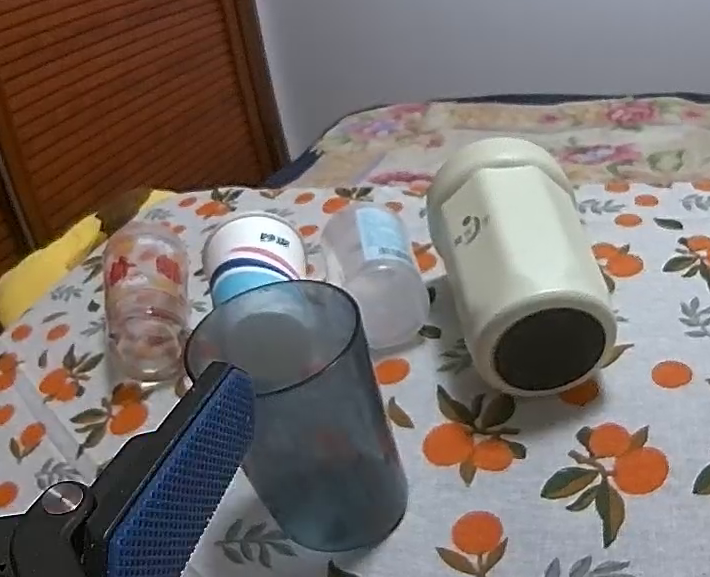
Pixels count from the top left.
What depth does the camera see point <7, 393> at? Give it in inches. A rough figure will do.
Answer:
15 inches.
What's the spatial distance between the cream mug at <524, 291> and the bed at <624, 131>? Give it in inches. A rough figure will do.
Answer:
44 inches.
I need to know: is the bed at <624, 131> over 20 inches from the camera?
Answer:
Yep.
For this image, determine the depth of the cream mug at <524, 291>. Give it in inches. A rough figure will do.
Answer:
10 inches.
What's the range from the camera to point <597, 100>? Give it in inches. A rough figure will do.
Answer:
54 inches.
